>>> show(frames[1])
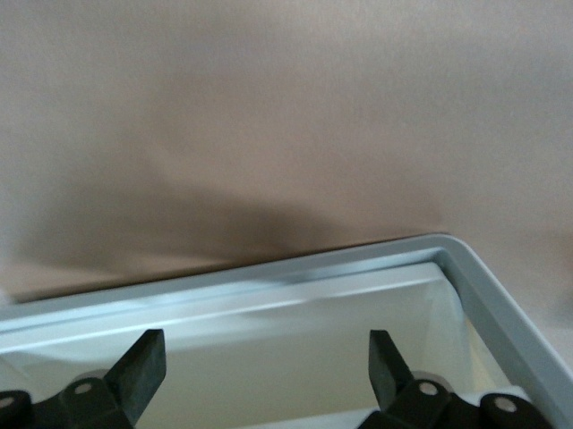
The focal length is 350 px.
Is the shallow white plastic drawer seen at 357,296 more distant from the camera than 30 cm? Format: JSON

{"estimate": false}

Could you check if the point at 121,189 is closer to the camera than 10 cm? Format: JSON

{"estimate": false}

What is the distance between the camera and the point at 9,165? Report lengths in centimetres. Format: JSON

{"estimate_cm": 15.3}

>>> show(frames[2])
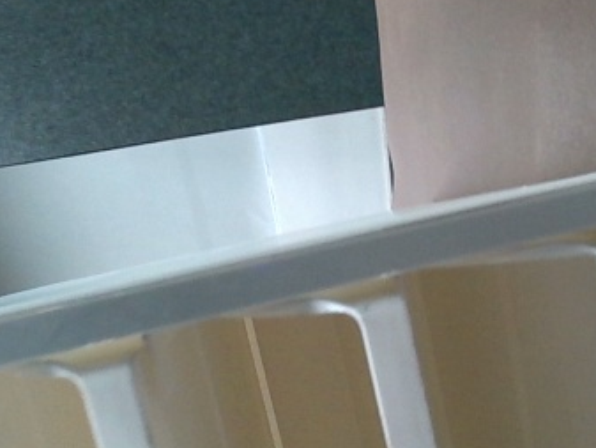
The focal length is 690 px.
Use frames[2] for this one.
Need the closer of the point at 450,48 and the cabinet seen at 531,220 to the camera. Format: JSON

{"estimate": "cabinet seen at 531,220"}

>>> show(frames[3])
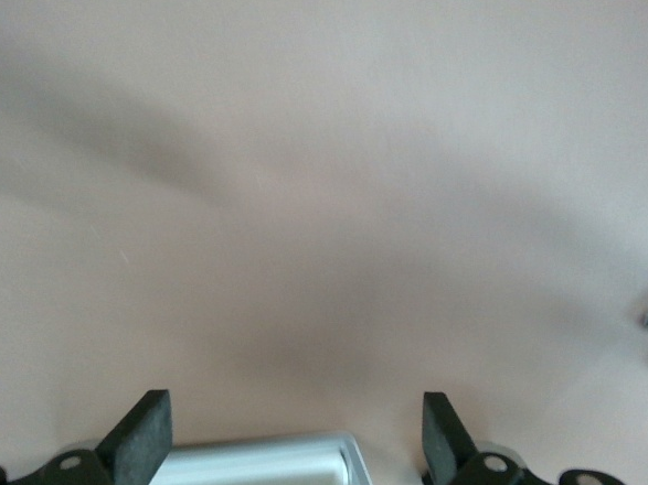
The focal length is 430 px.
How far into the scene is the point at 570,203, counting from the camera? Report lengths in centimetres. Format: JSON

{"estimate_cm": 36.9}

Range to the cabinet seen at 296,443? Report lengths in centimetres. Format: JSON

{"estimate_cm": 42.7}

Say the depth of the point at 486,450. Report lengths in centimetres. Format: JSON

{"estimate_cm": 52.0}

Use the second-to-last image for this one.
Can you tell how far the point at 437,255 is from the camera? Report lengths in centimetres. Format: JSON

{"estimate_cm": 15.6}

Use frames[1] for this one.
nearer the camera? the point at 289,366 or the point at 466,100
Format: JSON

{"estimate": "point at 466,100"}

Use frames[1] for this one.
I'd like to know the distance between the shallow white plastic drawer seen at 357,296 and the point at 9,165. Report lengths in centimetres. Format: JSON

{"estimate_cm": 17.5}

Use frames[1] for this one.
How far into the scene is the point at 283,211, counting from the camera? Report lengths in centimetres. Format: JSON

{"estimate_cm": 17.7}

